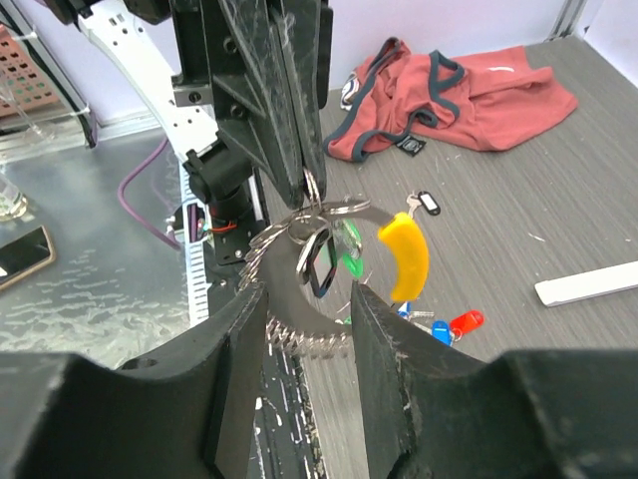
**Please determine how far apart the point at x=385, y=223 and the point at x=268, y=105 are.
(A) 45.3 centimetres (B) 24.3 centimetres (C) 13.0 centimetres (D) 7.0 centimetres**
(D) 7.0 centimetres

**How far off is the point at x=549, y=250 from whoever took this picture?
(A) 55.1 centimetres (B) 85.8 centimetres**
(A) 55.1 centimetres

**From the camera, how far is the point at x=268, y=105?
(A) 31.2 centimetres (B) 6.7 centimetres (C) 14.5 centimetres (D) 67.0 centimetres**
(C) 14.5 centimetres

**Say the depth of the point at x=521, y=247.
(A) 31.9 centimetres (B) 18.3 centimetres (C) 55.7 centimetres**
(C) 55.7 centimetres

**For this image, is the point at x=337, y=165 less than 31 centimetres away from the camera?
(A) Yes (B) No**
(B) No

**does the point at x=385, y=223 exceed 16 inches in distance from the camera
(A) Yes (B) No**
(B) No

